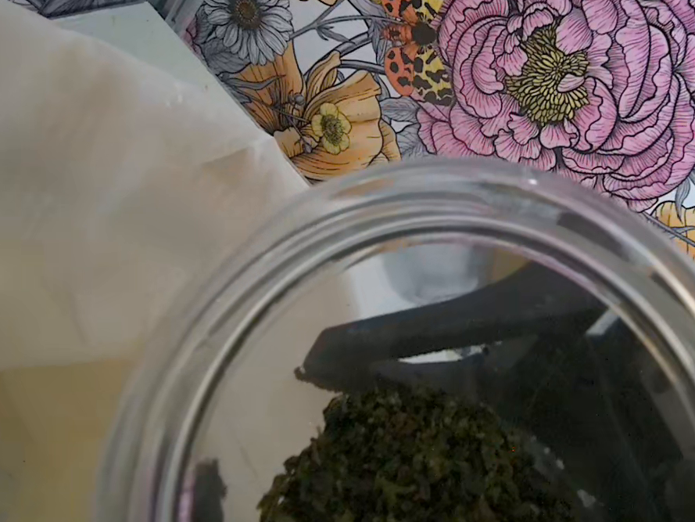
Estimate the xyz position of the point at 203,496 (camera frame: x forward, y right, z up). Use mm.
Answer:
(84, -19, -30)

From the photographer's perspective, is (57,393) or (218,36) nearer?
(57,393)

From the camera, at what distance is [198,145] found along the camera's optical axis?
0.703 ft

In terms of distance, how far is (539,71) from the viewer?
0.53 meters

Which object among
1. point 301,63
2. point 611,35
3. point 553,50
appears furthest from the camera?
point 301,63

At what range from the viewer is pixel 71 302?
10.23 inches

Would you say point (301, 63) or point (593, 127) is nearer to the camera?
point (593, 127)

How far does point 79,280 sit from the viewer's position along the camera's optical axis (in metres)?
0.25

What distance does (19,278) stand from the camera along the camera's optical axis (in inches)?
10.27

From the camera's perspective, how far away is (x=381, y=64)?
0.61m

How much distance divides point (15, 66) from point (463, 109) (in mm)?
478

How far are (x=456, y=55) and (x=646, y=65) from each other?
8.09 inches

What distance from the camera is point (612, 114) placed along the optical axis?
0.51 metres

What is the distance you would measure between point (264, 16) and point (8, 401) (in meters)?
0.48

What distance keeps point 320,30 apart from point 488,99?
0.710 feet

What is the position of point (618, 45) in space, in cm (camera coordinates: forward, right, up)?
(47.7, 27.7, 20.6)

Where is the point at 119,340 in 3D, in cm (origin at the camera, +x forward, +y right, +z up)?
(26.5, -9.6, -3.0)

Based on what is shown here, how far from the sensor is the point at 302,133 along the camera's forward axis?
0.71 meters

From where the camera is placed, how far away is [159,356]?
8.0 cm

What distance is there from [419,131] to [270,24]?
0.22 metres

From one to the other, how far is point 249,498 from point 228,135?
0.487ft

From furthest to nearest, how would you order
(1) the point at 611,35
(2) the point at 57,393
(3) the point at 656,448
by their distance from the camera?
(1) the point at 611,35, (2) the point at 57,393, (3) the point at 656,448

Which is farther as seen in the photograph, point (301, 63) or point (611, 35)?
point (301, 63)
